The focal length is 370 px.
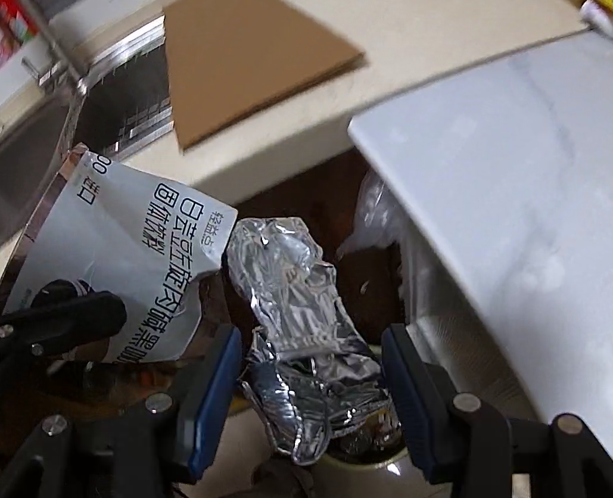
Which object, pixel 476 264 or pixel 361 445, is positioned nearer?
pixel 476 264

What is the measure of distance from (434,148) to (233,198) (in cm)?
15.0

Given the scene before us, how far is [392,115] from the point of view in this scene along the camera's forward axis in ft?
0.760

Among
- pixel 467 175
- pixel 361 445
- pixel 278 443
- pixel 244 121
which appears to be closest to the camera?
pixel 278 443

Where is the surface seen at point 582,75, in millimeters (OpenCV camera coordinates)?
(226, -139, 208)

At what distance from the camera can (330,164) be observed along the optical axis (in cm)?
29.6

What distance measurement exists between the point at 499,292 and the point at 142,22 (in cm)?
73.2

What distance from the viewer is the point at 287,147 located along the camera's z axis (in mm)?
253

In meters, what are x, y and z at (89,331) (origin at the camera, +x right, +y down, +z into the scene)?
(-0.082, 0.032, 0.118)

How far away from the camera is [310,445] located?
9.9cm

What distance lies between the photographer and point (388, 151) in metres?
0.216

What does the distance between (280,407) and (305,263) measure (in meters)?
0.048

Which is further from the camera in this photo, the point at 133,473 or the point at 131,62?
the point at 131,62

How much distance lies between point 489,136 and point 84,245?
231 millimetres

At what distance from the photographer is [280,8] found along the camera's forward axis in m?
0.370

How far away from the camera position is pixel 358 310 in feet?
1.884

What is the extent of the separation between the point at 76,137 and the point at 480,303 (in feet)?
1.668

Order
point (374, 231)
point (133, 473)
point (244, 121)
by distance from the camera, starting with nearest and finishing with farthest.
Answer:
point (133, 473) → point (244, 121) → point (374, 231)

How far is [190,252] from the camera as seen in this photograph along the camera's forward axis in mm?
163

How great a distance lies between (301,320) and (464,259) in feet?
0.322

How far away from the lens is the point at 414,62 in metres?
0.256

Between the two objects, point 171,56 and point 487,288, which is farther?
point 171,56

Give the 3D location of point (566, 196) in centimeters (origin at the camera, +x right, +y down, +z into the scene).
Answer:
(14.7, -2.8, 16.6)
